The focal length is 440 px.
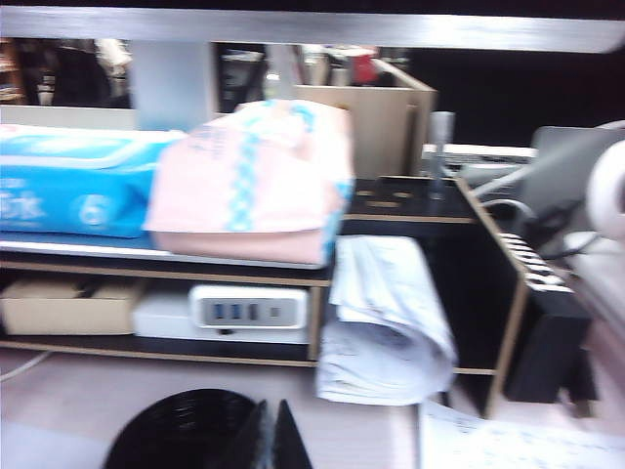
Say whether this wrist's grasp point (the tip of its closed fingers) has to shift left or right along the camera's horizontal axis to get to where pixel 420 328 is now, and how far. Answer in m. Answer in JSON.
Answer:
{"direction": "right", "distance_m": 0.067}

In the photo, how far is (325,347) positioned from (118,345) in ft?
0.51

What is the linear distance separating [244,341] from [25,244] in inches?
6.33

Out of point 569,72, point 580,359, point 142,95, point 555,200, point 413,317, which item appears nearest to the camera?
point 413,317

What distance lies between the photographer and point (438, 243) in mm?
401

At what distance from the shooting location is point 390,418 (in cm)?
32.8

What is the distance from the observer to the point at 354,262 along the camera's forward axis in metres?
0.33

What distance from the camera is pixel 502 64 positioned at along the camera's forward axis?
66.0 centimetres

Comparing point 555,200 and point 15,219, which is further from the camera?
point 555,200

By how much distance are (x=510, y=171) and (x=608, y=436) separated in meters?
0.45

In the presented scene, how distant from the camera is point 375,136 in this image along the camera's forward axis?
1.524 ft

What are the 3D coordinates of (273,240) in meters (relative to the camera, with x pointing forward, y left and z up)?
(0.268, 0.027, -0.005)

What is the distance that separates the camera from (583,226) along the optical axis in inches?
20.14

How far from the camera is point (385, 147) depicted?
0.47m

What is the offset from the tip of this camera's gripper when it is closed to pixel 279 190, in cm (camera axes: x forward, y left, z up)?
(17.4, 1.4, 6.3)

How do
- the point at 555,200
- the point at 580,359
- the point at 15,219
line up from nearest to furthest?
the point at 15,219, the point at 580,359, the point at 555,200

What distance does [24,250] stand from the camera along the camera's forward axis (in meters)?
0.30

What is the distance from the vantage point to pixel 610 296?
1.291 feet

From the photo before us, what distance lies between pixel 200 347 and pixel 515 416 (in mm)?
241

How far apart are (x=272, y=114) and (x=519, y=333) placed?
249mm

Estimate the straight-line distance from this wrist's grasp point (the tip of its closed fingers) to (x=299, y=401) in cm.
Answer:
25.9

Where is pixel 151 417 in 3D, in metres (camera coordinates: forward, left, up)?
(0.298, 0.111, -0.123)

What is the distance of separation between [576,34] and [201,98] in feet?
0.94

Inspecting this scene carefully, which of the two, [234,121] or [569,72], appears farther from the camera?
[569,72]

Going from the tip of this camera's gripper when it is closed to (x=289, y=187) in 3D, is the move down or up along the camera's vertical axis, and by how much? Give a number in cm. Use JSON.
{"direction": "up", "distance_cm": 6.5}

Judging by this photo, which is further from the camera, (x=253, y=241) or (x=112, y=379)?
(x=112, y=379)

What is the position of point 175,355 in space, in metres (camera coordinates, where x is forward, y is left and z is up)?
(0.326, 0.105, -0.089)
